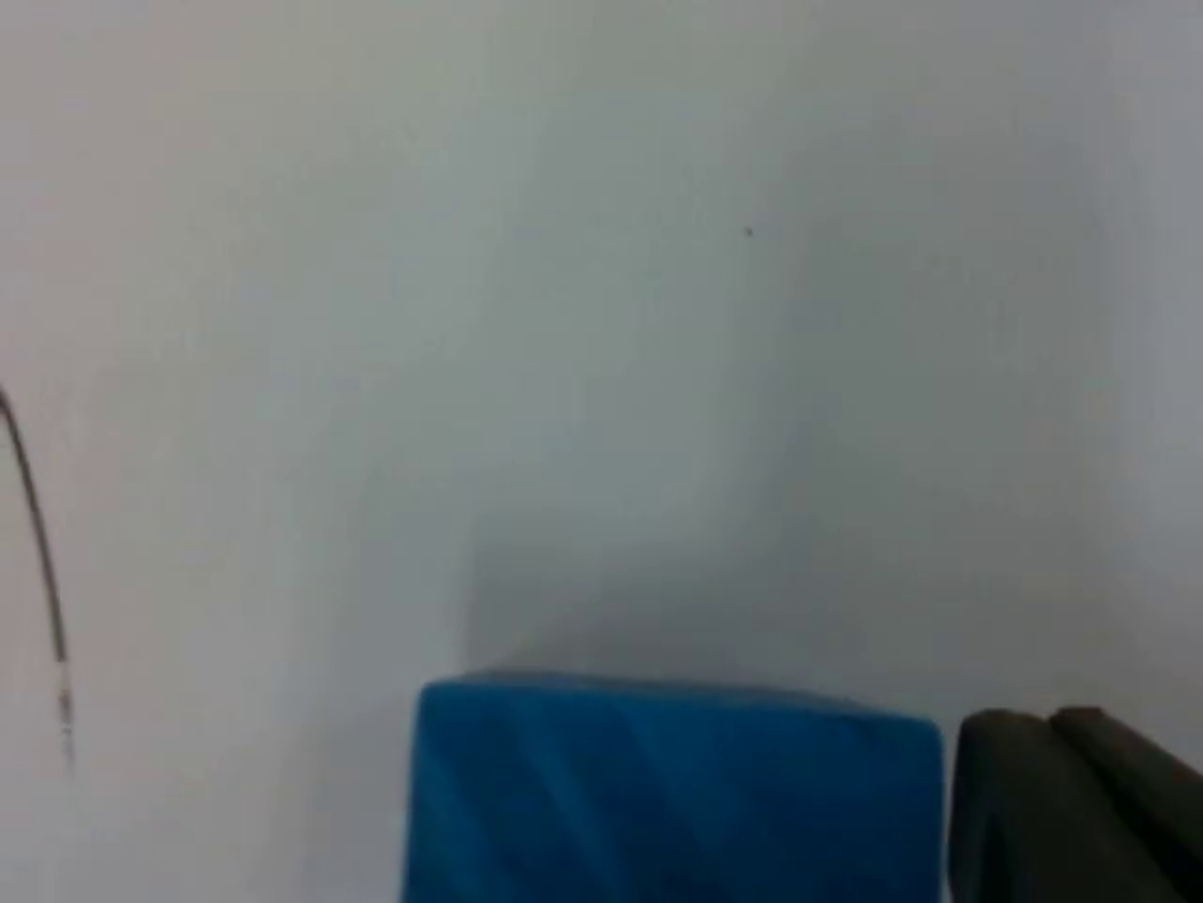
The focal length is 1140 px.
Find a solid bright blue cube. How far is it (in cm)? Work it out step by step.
Pixel: (561, 789)
Edge pixels: (412, 789), (942, 789)
Size in pixels = 942 − 412 = 530 px
Physical size ≈ 5.0 cm
Distance from the camera = focal length × physical size / size in pixels = 1140 × 5.0 / 530 = 10.8 cm
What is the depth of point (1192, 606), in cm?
16.1
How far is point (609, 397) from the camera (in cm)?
16.7
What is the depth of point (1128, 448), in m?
0.164
